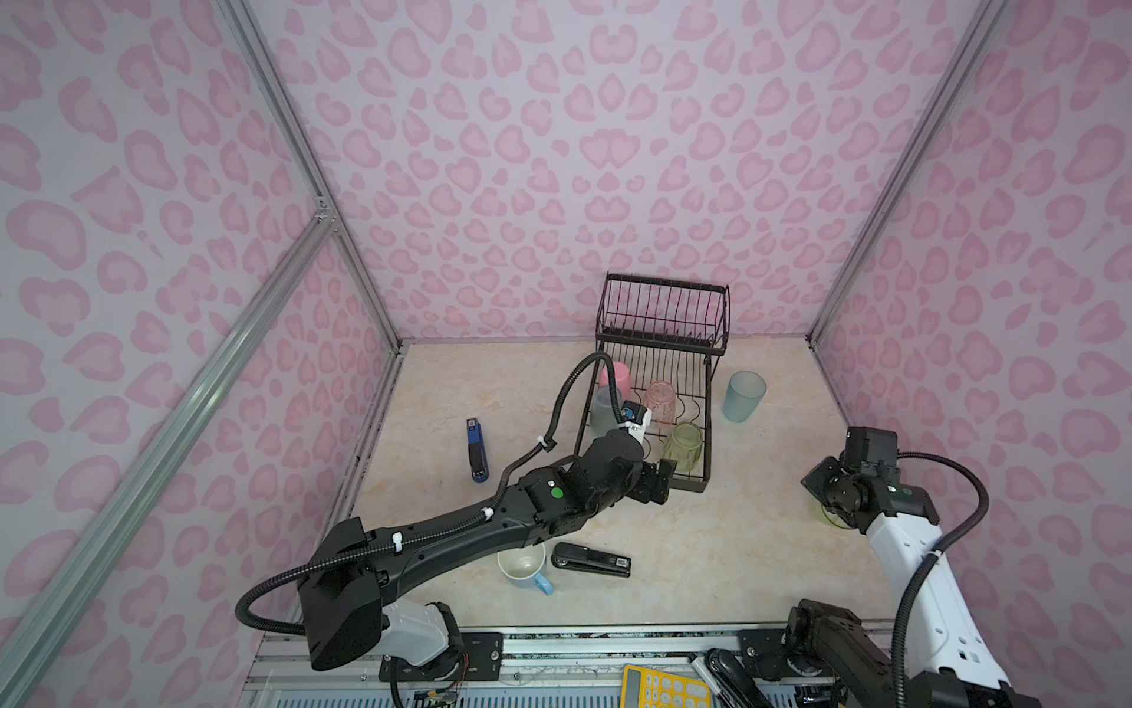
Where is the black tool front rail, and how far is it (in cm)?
(735, 679), 68.7 cm
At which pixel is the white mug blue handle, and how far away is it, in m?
(522, 568), 0.839 m
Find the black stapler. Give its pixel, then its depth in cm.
(565, 554), 80.6 cm
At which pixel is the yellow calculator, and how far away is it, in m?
(637, 681), 0.709 m
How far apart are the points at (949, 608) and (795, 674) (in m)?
0.384
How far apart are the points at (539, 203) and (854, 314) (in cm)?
82.2
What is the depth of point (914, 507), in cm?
53.3
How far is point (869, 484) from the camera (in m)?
0.566
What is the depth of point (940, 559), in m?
0.472
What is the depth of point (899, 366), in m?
0.958
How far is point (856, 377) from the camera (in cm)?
110.6
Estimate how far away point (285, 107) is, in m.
0.785
